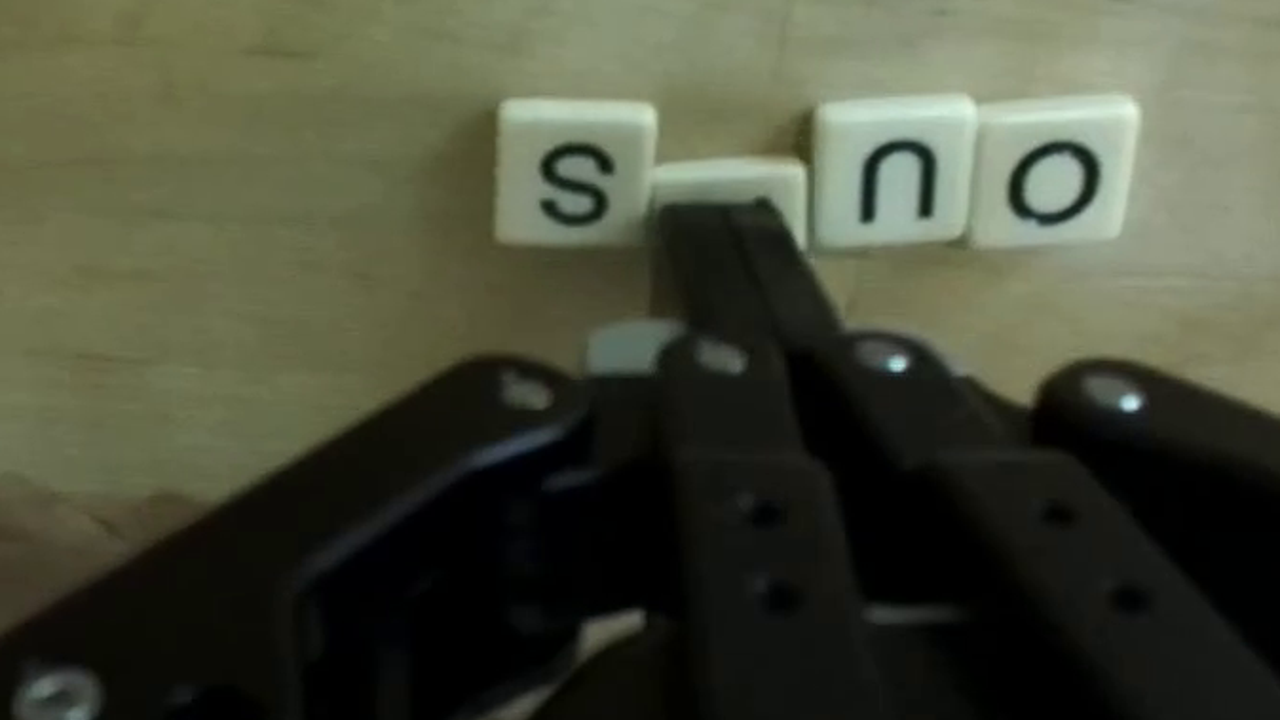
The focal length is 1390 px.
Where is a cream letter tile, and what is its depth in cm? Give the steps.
Location: (749, 177)
Endpoints: (659, 164), (807, 206)
Size in the image = sqrt((807 - 659)^2 + (206 - 164)^2) = 154 px
Actual size ≈ 1.9 cm
Distance = focal length * actual size / size in the image = 1390 * 1.9 / 154 = 17.1 cm
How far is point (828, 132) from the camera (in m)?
0.165
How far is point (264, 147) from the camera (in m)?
0.170
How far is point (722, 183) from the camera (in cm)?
16.9
